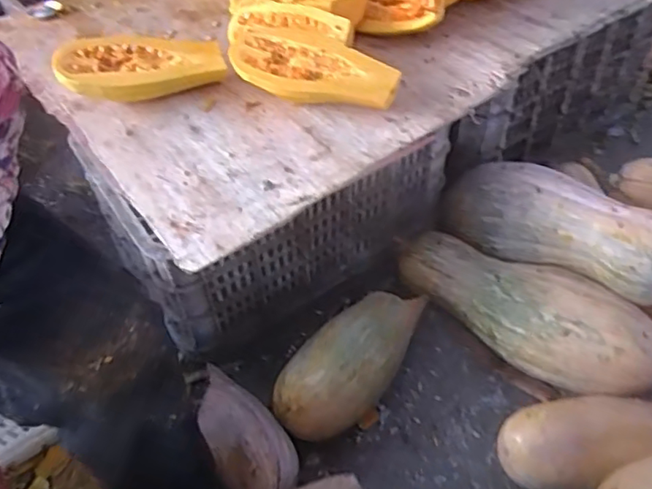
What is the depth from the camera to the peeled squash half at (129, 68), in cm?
86.0
